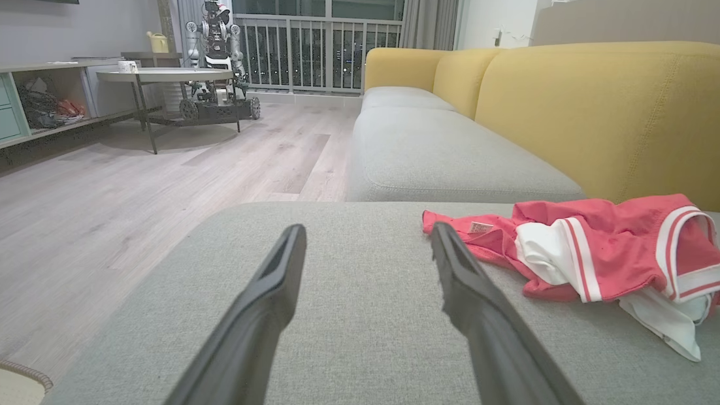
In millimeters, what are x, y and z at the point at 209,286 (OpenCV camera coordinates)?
(-161, 90, 343)

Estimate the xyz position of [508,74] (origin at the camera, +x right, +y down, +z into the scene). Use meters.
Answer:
(0.635, -0.550, 1.342)

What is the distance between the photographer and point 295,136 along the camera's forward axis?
2.520 m

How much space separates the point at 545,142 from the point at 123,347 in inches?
44.78

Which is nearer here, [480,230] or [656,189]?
[480,230]

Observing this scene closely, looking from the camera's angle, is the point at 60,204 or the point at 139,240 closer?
the point at 139,240

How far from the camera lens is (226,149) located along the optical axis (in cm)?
211.1

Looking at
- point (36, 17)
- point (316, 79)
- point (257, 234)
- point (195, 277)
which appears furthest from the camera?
point (316, 79)

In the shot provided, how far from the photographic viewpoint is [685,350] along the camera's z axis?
10.23 inches

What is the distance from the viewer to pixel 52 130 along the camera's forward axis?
1.774 metres

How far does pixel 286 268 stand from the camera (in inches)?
3.38

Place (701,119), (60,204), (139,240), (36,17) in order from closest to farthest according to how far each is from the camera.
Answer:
(701,119) < (139,240) < (60,204) < (36,17)

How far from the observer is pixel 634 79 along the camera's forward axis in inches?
27.05

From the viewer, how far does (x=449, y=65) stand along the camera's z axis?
237.3 cm

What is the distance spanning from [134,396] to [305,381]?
0.127m

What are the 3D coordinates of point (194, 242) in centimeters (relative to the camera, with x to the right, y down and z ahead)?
(-22.5, 5.4, 43.5)

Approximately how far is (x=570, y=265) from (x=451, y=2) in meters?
3.929

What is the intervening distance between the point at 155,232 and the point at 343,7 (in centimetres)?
357.0

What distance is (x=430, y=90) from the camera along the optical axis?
2.869 meters

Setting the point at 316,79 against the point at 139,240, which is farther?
the point at 316,79

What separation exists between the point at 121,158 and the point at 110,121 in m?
1.001

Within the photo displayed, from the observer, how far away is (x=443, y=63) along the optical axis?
2566mm

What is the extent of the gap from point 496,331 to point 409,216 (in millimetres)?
427
